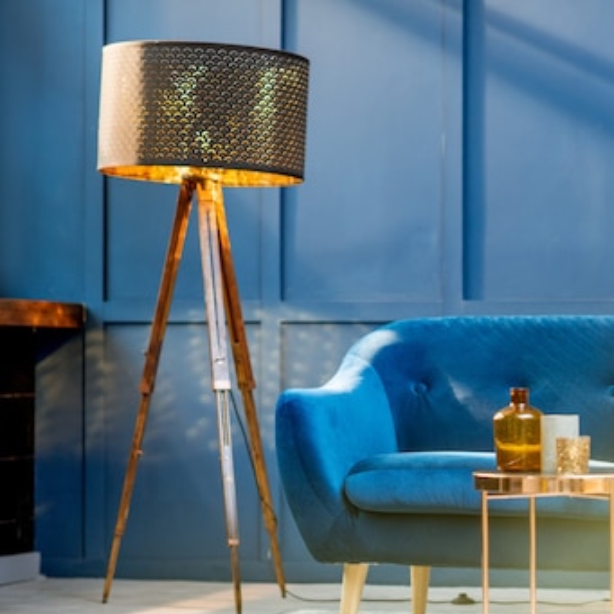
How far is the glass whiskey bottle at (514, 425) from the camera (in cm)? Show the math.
Edge pixels: (517, 386), (516, 472)
Physical span ≈ 17.1 cm
Span in pixels = √((517 - 516)² + (472 - 386)²) = 86 px
Focal length ≈ 2710 px
Distance from the camera = focal length × physical span / span in pixels = 2710 × 17.1 / 86 = 538.8 cm
